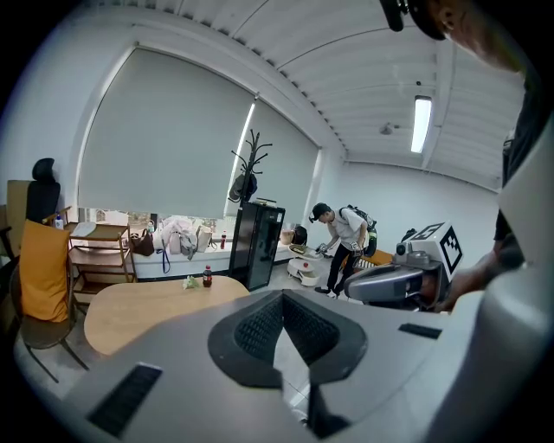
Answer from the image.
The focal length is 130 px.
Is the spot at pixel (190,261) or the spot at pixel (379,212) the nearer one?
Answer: The spot at pixel (190,261)
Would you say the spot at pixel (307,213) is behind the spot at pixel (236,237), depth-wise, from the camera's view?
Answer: Yes
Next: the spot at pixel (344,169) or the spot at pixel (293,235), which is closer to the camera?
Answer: The spot at pixel (293,235)
